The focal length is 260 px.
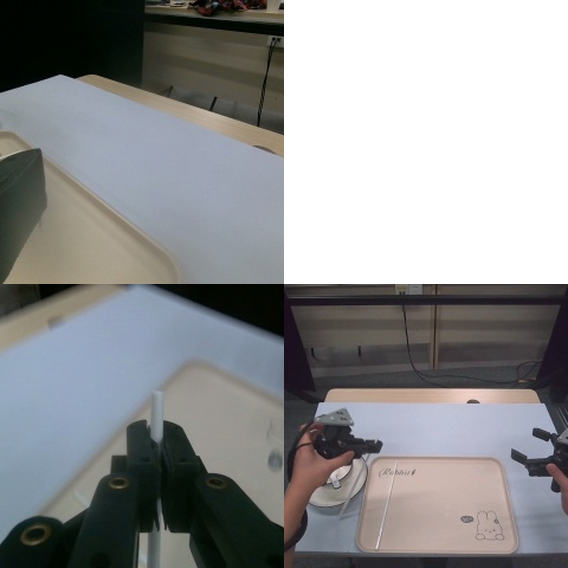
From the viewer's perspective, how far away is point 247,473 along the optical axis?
316 millimetres

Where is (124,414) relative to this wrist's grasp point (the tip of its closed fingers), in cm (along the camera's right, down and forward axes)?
(-2.7, -2.3, 23.3)

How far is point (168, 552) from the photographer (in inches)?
9.55

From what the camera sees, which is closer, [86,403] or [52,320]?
[86,403]

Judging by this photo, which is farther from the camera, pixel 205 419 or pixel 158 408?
pixel 205 419

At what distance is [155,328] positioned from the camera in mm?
503

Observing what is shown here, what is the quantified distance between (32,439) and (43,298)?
144.5 centimetres

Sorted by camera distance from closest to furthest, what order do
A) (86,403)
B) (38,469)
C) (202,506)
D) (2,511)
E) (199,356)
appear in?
(202,506) < (2,511) < (38,469) < (86,403) < (199,356)

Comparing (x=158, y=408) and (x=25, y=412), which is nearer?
(x=158, y=408)

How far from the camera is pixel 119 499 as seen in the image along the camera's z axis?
6.4cm

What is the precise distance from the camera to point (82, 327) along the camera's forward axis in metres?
0.468

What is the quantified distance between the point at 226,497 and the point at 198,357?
42.6 centimetres

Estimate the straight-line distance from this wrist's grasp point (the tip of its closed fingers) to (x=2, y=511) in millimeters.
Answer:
204

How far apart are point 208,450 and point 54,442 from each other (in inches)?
7.50

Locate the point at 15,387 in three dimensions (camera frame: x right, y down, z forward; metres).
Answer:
(-0.175, -0.053, 0.346)

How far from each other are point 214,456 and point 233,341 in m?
0.297

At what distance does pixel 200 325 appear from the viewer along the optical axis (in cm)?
53.7

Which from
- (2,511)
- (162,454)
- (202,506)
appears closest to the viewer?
(202,506)

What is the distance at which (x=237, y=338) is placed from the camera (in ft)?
1.731

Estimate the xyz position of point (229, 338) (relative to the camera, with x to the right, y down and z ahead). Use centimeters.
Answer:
(17.3, -17.4, 52.3)

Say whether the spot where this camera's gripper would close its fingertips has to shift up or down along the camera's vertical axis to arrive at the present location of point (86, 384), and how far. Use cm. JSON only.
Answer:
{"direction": "up", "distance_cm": 6.7}

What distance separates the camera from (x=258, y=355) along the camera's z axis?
499 millimetres

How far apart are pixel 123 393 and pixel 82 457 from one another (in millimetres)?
123

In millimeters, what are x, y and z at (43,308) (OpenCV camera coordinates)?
(-209, -248, 528)

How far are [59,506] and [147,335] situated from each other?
353mm

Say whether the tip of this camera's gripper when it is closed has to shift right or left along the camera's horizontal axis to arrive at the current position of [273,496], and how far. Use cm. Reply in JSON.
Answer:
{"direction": "right", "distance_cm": 14.8}

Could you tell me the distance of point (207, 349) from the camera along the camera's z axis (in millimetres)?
485
